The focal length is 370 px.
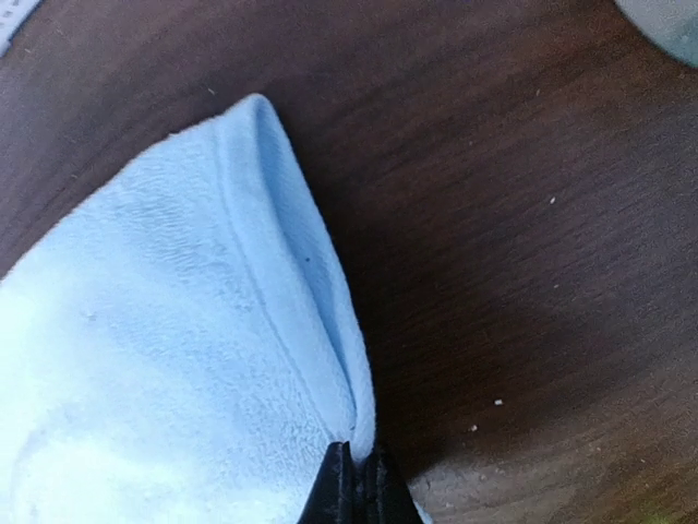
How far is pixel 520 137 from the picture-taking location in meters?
0.101

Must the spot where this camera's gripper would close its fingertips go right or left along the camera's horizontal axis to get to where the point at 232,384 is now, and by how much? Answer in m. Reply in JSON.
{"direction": "left", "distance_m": 0.041}

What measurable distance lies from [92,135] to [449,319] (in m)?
0.170

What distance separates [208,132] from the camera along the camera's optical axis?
10.6 cm

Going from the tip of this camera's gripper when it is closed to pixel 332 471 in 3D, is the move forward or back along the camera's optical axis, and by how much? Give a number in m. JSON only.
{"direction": "back", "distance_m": 0.017}

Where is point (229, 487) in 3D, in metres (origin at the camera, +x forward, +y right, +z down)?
(0.115, -0.047, 0.085)

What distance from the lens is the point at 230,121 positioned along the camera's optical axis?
0.343 feet

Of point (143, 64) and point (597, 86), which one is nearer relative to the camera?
point (597, 86)

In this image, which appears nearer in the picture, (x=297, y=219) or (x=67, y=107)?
(x=297, y=219)

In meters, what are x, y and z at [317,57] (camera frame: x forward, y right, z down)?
(0.111, -0.012, -0.068)

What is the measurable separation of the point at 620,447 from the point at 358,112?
0.494 feet

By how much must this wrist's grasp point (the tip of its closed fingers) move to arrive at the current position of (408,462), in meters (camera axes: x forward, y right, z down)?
(0.024, 0.017, 0.016)

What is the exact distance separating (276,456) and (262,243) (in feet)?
0.233

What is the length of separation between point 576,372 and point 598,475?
0.158 ft

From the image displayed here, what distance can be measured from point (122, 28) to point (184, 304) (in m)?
0.137

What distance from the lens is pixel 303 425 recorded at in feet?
0.352

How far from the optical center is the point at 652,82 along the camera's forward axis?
0.290 feet

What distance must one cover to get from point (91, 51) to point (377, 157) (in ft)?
0.524

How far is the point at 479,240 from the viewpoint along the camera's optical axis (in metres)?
0.106

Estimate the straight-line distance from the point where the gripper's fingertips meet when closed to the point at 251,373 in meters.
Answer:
0.042

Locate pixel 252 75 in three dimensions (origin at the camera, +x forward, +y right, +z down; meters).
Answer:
(0.117, -0.036, -0.065)

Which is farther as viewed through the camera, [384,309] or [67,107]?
[67,107]

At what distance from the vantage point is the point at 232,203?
0.339 feet

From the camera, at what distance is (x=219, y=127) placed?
105mm

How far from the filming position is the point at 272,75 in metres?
0.115
